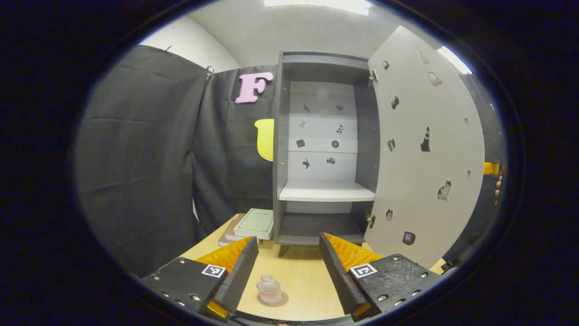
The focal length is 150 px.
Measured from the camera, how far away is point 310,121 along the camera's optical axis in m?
0.751

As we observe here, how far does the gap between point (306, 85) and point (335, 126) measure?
13.04 inches

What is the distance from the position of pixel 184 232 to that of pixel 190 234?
0.063 metres

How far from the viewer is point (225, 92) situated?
977 mm

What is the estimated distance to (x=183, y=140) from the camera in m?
0.878

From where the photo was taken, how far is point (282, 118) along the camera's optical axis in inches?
20.27

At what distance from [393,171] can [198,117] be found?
1333 mm

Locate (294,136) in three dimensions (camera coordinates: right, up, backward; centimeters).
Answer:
(3.7, 18.3, -76.4)

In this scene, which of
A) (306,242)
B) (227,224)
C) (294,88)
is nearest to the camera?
(306,242)

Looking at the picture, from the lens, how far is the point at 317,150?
29.95 inches

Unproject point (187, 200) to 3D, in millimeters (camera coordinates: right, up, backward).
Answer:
(-765, -303, -883)

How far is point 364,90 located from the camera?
1.783 ft

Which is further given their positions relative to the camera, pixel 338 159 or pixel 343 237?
pixel 338 159

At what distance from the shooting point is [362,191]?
0.540 m

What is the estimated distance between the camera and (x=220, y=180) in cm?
100.3

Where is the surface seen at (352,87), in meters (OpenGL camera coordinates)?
(0.394, 0.548, -0.698)

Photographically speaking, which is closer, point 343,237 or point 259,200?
point 343,237

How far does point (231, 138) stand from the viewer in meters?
0.984

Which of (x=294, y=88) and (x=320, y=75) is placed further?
(x=294, y=88)

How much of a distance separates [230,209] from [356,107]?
3.879 ft

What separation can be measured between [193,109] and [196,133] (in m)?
0.236

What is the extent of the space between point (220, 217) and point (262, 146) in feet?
2.381

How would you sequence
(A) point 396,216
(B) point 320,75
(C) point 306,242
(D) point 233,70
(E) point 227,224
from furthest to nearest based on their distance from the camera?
1. (D) point 233,70
2. (E) point 227,224
3. (B) point 320,75
4. (C) point 306,242
5. (A) point 396,216
